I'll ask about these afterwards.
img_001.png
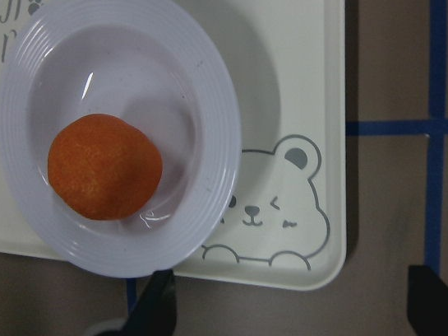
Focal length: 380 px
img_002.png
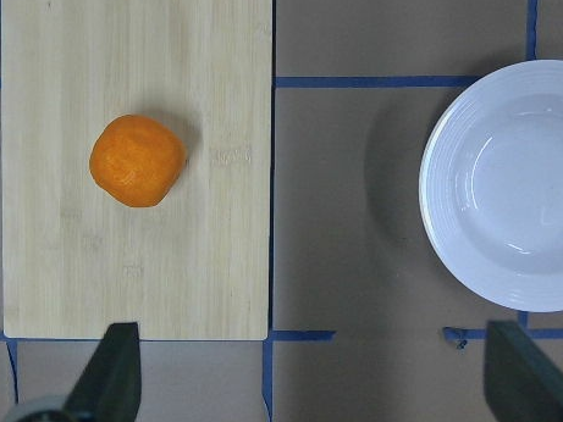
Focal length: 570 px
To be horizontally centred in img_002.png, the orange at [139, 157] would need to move right.
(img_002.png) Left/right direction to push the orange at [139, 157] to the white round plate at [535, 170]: right.
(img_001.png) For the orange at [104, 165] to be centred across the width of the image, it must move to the right.
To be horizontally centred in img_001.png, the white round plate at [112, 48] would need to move right.
